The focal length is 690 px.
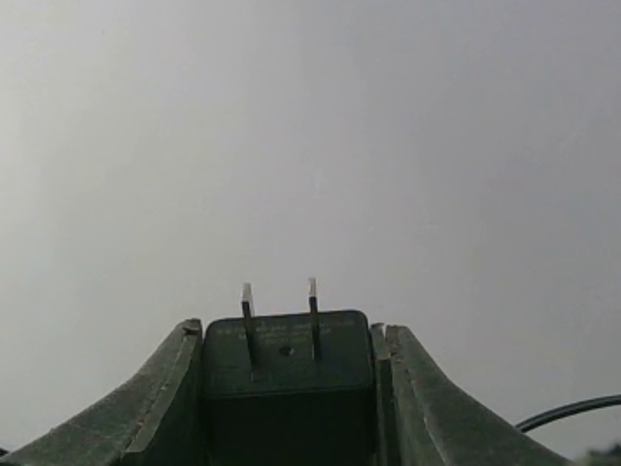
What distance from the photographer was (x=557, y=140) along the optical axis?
1.875 ft

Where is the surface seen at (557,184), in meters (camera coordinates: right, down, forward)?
(0.212, -0.042, 0.581)

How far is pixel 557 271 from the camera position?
600 millimetres

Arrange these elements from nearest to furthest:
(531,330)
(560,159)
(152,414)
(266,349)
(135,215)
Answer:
(152,414) → (266,349) → (560,159) → (531,330) → (135,215)

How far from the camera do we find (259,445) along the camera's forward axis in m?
0.13

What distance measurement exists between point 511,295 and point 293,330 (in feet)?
1.69

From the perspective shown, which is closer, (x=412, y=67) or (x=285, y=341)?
(x=285, y=341)

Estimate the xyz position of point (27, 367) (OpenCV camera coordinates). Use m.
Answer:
(-0.301, 0.143, 0.732)

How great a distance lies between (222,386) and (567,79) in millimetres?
513

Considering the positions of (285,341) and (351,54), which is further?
(351,54)

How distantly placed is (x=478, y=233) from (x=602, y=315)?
5.25 inches

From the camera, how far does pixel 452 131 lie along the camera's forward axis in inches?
23.18

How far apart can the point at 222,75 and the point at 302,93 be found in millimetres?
74

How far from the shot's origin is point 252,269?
65.4 cm

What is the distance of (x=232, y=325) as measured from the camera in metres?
0.14

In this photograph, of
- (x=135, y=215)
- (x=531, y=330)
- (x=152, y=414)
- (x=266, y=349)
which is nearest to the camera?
(x=152, y=414)

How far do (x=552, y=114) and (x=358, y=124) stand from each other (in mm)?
163

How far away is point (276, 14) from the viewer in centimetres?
58.6

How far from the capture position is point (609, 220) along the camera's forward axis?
578mm

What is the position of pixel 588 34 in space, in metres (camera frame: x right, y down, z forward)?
(0.224, -0.160, 0.546)

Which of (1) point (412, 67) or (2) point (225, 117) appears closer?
(1) point (412, 67)

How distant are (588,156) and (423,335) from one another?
21.8 centimetres

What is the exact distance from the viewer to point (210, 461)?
0.12m
